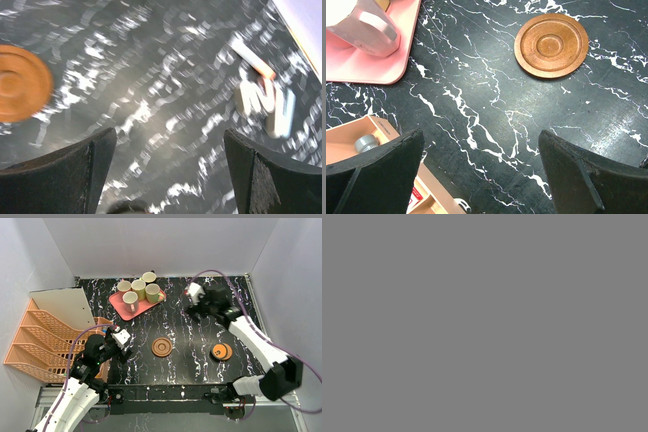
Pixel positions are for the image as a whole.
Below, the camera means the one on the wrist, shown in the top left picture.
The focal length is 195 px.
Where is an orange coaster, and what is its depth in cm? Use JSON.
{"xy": [15, 82], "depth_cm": 27.8}
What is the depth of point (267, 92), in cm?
40.7
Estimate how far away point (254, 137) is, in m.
0.42
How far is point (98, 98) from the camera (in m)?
0.32
